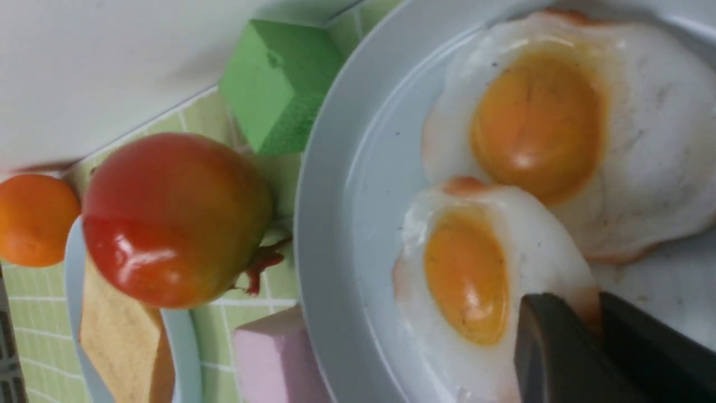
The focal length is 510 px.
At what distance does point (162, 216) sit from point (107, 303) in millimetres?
216

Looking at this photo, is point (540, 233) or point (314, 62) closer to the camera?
point (540, 233)

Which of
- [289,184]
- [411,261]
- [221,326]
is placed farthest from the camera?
[221,326]

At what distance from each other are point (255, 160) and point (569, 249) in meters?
0.17

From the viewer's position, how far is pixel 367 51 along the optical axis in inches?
7.04

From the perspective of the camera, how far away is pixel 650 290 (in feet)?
0.47

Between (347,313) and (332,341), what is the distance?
1.4 centimetres

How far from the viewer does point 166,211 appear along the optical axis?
19.8 cm

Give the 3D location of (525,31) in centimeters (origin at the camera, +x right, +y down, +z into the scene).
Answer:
(4.6, -5.3, 15.0)

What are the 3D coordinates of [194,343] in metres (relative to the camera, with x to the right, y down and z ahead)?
(-0.110, 0.084, 0.321)

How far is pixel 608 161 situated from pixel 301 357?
0.466 feet

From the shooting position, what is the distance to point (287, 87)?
0.611ft

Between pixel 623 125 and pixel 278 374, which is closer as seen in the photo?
pixel 623 125

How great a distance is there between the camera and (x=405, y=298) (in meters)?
0.18

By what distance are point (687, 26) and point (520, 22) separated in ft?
0.14

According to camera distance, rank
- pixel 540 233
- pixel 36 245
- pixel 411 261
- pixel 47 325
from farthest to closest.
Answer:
pixel 47 325 > pixel 36 245 > pixel 411 261 > pixel 540 233

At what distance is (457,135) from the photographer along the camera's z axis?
172mm

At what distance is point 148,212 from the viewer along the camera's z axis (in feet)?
0.65

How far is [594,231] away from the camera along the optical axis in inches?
5.70

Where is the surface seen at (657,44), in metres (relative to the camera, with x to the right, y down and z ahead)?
(0.074, -0.043, 0.130)

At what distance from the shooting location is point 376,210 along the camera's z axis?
0.21 meters

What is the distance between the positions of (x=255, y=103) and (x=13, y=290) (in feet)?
2.09
